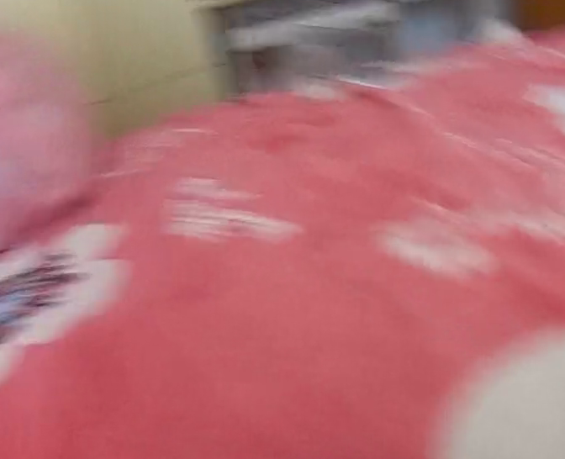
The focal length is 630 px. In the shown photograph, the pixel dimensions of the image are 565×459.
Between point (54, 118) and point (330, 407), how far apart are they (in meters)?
0.510

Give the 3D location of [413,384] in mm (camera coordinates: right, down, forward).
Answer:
(48, 57, 224)

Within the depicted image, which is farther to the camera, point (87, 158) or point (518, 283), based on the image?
point (87, 158)

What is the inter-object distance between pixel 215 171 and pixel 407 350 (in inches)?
13.46

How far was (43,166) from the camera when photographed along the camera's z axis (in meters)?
0.583

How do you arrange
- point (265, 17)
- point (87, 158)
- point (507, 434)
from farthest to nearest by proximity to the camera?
point (265, 17) > point (87, 158) > point (507, 434)

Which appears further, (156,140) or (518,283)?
(156,140)

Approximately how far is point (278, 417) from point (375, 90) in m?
0.524

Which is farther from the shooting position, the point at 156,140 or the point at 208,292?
the point at 156,140

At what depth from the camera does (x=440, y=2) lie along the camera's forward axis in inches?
69.37

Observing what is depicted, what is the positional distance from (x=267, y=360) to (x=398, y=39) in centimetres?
161.6

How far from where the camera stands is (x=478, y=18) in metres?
1.796

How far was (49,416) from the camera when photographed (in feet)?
0.912

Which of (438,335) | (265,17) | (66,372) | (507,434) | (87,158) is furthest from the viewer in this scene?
(265,17)

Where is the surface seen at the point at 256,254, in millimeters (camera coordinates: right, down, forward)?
(-15, 14, 370)

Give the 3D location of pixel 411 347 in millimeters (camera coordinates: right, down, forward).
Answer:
(51, 47, 245)

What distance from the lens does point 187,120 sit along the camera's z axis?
82.4 cm

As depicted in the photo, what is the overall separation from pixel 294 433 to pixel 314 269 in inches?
4.82

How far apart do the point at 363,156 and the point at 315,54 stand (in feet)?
4.131

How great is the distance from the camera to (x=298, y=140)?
0.579 meters

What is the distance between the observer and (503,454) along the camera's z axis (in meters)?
0.180

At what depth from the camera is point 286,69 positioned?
1.679 m

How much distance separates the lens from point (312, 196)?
43.1cm
